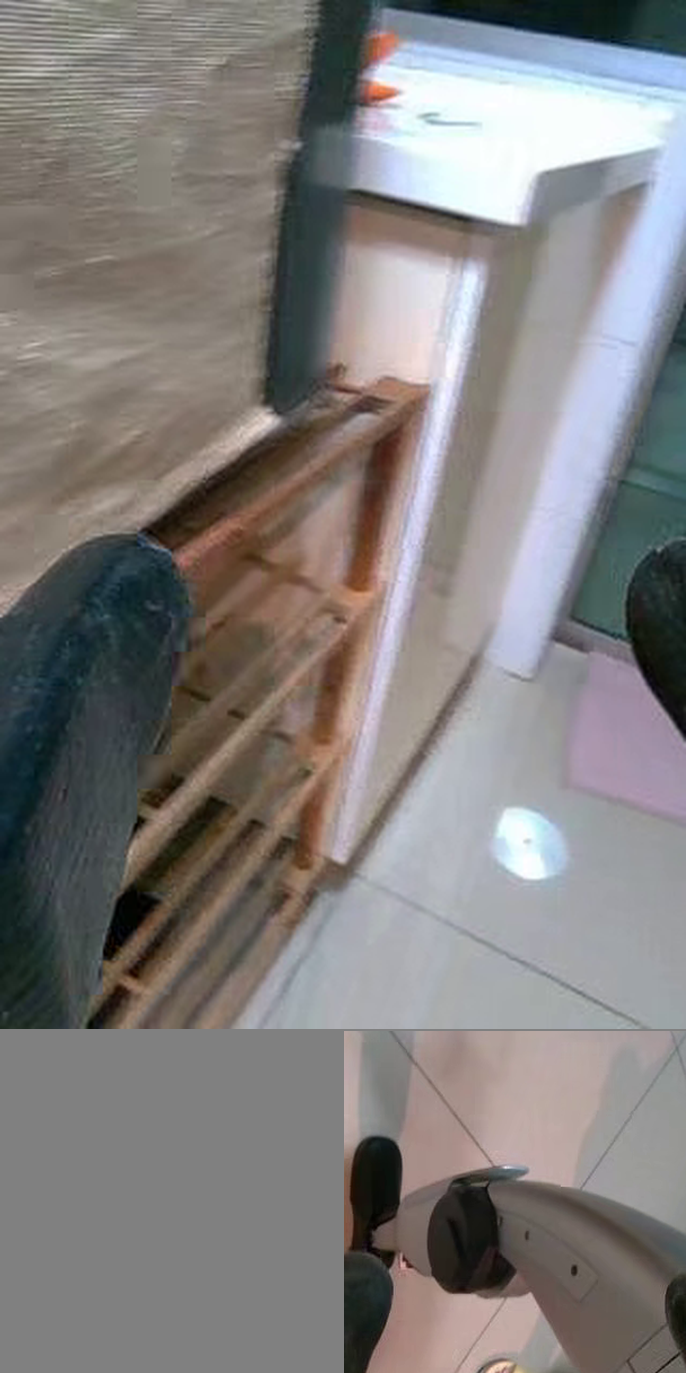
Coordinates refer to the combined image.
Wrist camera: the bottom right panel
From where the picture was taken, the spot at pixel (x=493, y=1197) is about 31.3 centimeters away.
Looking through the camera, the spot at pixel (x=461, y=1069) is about 69.5 centimeters away.
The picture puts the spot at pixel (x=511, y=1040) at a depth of 74.0 centimeters.
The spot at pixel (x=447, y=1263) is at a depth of 33.0 centimeters.
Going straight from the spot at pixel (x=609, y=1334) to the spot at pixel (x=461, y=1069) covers 56.6 centimeters.
